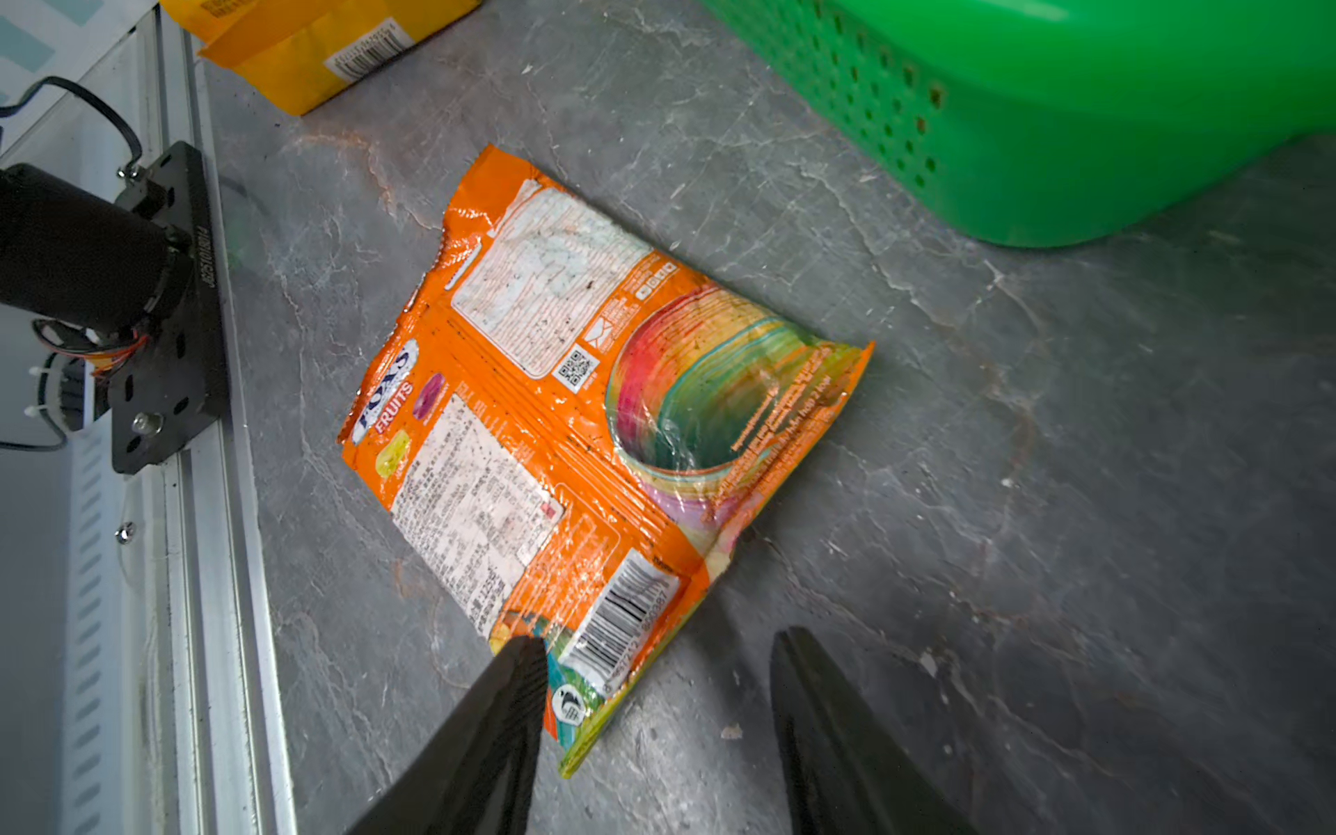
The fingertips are 1.8 in off the work surface.
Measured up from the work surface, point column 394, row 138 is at 0.0 in.
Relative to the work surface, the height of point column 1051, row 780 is 0.0 in.
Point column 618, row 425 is 1.0 in above the work surface.
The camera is 5.7 in above the work surface.
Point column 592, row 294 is 0.8 in above the work surface.
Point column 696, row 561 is 0.8 in above the work surface.
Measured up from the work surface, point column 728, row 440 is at 1.0 in.
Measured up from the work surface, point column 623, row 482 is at 1.0 in.
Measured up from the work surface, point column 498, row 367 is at 0.9 in.
